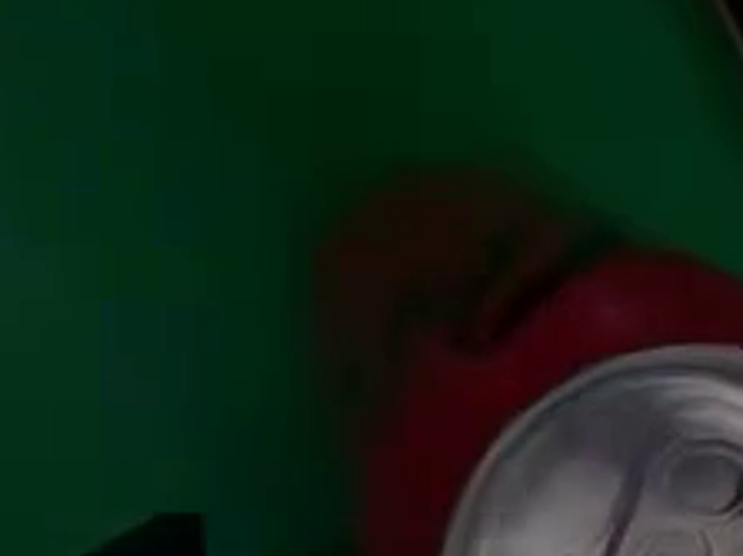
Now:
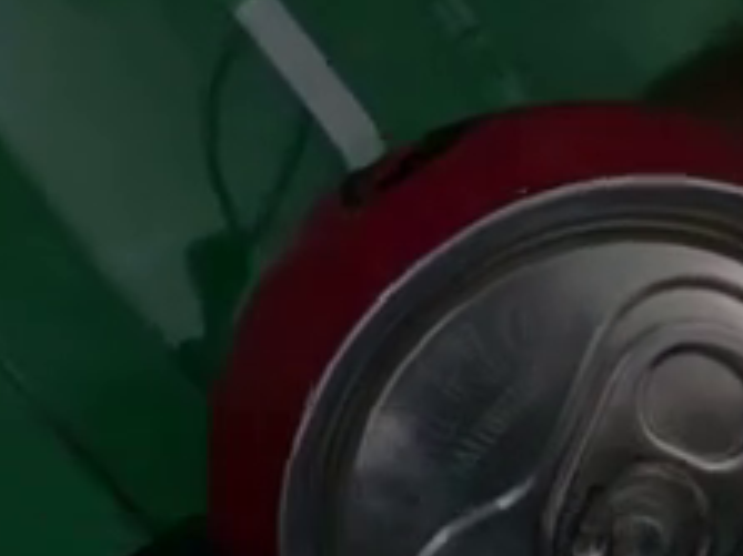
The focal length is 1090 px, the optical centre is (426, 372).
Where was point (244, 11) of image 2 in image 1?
out of view
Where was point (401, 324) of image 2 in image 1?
moved
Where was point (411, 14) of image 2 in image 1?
out of view
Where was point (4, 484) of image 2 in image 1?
out of view
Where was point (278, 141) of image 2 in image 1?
out of view
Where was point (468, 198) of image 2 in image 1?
moved
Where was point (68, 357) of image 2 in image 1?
out of view
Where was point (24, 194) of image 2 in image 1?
out of view
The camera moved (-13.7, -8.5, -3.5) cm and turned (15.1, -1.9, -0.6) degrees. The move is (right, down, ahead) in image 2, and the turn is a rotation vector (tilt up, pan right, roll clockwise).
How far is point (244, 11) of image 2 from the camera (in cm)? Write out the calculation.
Same point in image 1: out of view, so can't triangulate
Depth by eye: about 23.1 cm
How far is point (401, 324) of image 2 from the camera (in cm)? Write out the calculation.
Same point in image 1: it moved, so can't triangulate
Depth by eye: about 7.9 cm
